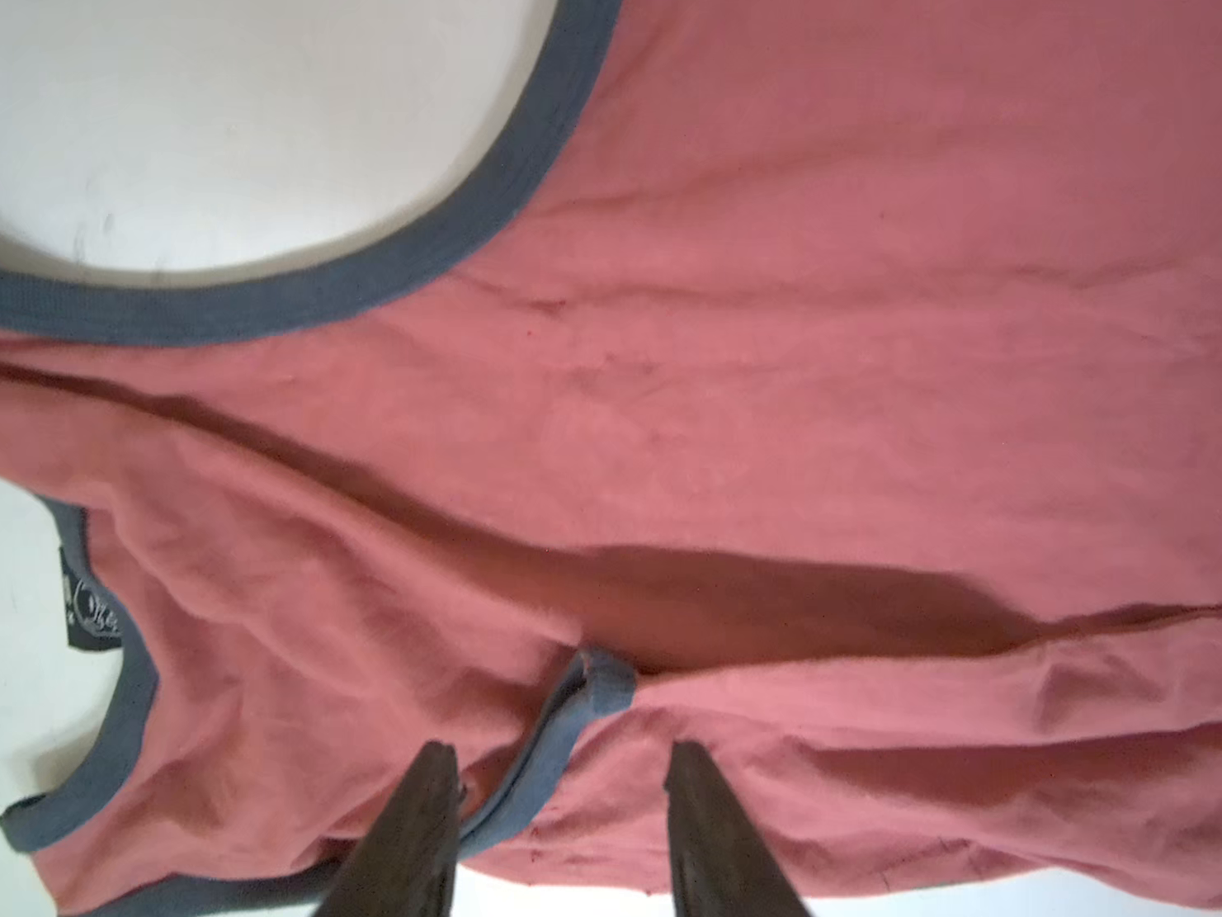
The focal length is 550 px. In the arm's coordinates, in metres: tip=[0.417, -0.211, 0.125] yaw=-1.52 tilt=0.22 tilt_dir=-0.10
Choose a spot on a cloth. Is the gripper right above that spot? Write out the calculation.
Cloth: pixel (866, 411)
Spot straight below the gripper: (547, 532)
Error right in the picture ≈ 0.108 m
Error up in the picture ≈ 0.042 m
Picture right, in the arm's axes = (cos(yaw), sin(yaw)) = (cos(-1.52), sin(-1.52)) = (0.051, -0.999)
Picture up, in the arm's axes = (-sin(yaw), cos(yaw)) = (0.999, 0.051)
Move = error right · picture right + error up · picture up = 0.108 · (0.051, -0.999) + 0.042 · (0.999, 0.051) = (0.047, -0.106) m
Goal = tip + move = (0.417, -0.211) + (0.047, -0.106) = (0.464, -0.317) m
Length of the move = √(0.047² + (-0.106)²) = 0.116 m
Lined up (within 0.02 m)? 0.116 ≥ 0.02, so no
